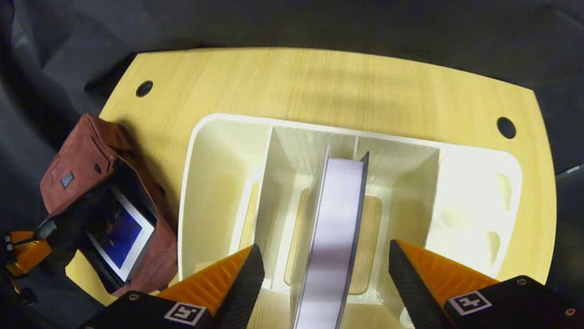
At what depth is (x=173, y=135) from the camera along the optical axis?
479 millimetres

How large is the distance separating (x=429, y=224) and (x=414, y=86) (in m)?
0.34

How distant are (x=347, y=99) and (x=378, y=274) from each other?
0.35m

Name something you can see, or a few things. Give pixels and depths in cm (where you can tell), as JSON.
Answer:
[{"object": "blue-covered book", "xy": [121, 237], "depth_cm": 37.1}, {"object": "bag", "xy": [87, 161]}, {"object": "white bookshelf", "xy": [221, 173], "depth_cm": 32.7}]

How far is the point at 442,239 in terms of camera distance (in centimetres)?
19.5

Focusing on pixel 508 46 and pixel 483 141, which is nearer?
pixel 508 46

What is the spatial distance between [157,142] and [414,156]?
1.605ft

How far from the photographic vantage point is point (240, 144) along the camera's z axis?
0.31 meters

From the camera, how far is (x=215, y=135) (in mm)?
278

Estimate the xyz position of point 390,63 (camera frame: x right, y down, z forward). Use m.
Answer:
(0.201, -0.235, 0.441)

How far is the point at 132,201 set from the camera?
0.38 m

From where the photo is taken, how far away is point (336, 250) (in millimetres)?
136

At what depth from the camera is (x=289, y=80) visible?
47.0 centimetres

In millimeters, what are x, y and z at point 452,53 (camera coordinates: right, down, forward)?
(299, -234, 348)

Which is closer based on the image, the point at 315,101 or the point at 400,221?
the point at 400,221

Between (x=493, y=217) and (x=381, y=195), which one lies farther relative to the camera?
(x=381, y=195)

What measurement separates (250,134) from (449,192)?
21.9 cm

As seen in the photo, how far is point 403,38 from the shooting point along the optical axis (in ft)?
1.15
